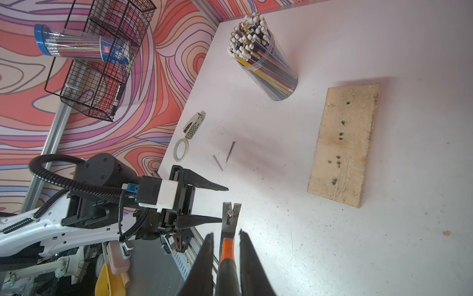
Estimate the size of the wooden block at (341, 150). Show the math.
True span: about 20.0 cm
Endpoints: (333, 200), (352, 86)
Span in pixels = sqrt((352 - 333)^2 + (200 - 86)^2) = 116 px
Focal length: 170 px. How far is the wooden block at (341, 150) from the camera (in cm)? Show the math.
Distance from the camera = focal length * true span / span in pixels = 170 * 20.0 / 116 = 29.3 cm
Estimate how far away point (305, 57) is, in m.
0.43
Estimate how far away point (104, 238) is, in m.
0.44
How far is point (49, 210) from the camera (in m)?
0.31
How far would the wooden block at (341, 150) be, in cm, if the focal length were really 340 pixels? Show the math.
Distance from the camera = focal length * true span / span in pixels = 340 * 20.0 / 116 = 58.6 cm
